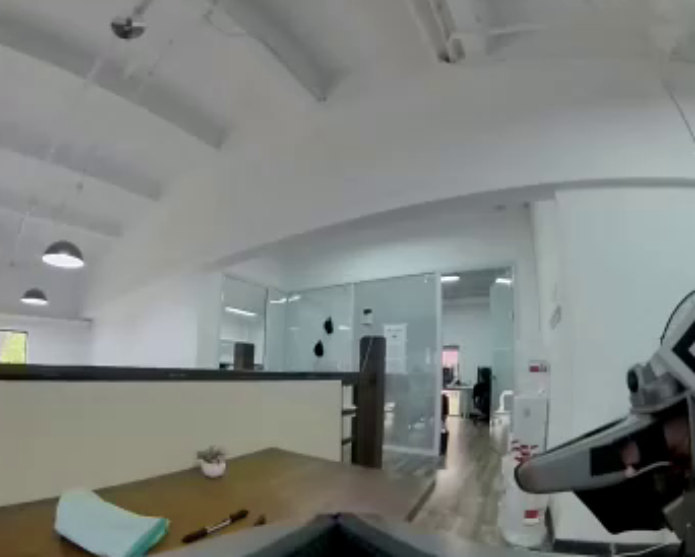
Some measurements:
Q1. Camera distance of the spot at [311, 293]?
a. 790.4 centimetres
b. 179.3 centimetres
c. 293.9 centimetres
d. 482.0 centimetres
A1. d.

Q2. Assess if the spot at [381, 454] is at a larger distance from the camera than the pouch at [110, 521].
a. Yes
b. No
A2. a.

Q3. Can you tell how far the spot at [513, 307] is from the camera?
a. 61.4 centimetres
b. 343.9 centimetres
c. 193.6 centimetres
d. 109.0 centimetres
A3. b.

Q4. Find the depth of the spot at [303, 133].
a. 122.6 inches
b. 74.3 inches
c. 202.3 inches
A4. a.

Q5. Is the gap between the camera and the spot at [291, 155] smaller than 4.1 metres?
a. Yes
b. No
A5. a.

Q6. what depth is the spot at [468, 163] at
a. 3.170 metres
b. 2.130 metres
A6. b.

